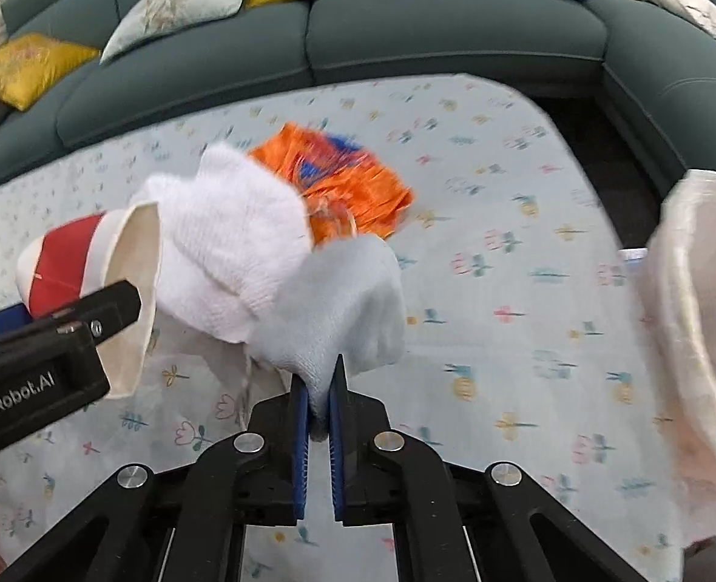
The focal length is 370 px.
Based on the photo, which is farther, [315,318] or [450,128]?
[450,128]

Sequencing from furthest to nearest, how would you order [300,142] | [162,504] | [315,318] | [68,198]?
[68,198]
[300,142]
[315,318]
[162,504]

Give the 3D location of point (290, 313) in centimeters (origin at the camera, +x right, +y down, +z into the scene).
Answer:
(-2.3, 0.8, 12.7)

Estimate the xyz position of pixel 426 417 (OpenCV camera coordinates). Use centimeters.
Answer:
(3.5, 6.3, 18.0)

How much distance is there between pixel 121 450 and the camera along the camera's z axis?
7.17 inches

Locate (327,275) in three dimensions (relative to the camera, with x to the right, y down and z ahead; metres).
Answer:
(-0.011, -0.005, 0.136)

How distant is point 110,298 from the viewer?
0.12 meters

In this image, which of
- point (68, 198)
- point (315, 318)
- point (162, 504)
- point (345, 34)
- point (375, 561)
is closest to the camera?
point (162, 504)

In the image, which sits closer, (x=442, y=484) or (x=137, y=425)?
(x=442, y=484)

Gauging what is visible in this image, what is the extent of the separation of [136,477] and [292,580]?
12.9 cm

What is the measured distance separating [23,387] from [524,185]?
29.5 centimetres

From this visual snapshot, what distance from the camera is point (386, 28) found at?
613mm

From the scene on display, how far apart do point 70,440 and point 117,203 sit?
0.23 meters

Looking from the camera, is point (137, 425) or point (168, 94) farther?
point (168, 94)

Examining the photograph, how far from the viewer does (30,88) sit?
0.71m

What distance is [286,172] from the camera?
27.9 cm

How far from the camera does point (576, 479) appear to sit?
14.9cm

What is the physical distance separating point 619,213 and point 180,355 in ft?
3.24

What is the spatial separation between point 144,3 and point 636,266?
1160 mm

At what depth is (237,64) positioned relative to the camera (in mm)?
649

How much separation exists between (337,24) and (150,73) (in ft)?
1.42

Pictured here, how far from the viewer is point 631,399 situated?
16.3cm

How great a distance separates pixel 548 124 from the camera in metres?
0.29
